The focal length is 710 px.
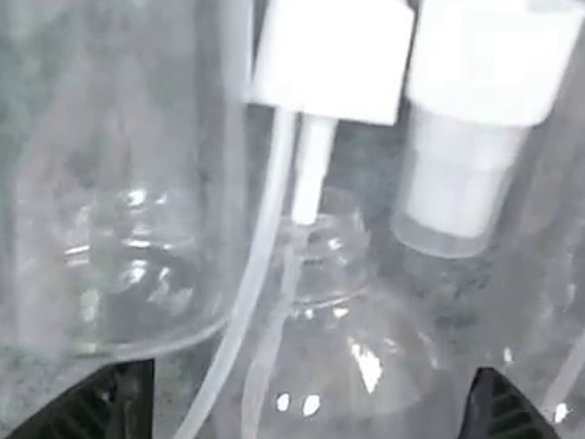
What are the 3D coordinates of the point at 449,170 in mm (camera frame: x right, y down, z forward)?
(27, -8, 128)

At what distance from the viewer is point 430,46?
0.120 meters

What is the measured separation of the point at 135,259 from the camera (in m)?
0.139

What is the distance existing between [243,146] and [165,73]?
0.019 metres

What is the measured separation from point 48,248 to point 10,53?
3.7 cm

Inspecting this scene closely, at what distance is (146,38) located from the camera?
0.416 ft

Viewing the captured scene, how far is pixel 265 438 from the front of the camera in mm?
155

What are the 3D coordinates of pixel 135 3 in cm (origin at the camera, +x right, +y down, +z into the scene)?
(-2.7, -3.7, 12.5)

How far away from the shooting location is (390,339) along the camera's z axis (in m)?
0.153

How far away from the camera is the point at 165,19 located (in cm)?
12.6

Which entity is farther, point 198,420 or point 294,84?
point 198,420

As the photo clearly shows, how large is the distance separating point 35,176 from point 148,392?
4.6 cm

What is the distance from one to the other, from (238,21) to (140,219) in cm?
4.1

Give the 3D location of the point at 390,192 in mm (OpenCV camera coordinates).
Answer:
(19, -5, 143)

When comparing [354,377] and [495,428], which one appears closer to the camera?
[495,428]

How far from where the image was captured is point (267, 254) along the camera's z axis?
14.0 cm

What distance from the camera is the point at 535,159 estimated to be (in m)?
0.146

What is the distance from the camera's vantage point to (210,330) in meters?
0.145

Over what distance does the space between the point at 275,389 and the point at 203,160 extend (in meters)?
0.052

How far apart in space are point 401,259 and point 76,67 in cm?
7.3

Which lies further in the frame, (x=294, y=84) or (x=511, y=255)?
(x=511, y=255)
